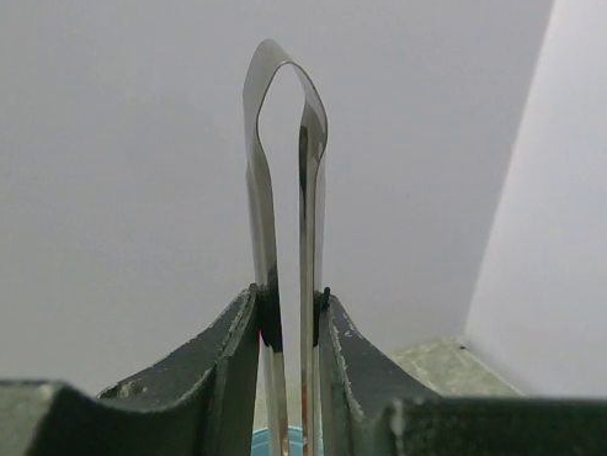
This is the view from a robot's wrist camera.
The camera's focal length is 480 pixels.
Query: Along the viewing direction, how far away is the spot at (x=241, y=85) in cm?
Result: approx. 56.4 centimetres
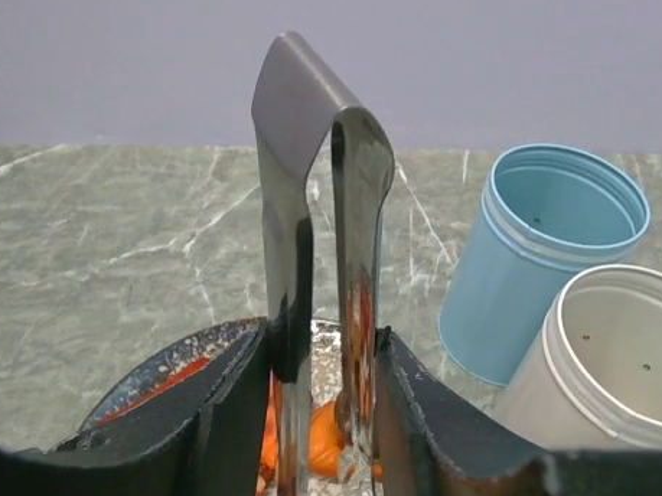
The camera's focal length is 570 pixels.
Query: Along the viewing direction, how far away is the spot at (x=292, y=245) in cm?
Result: approx. 12.7 centimetres
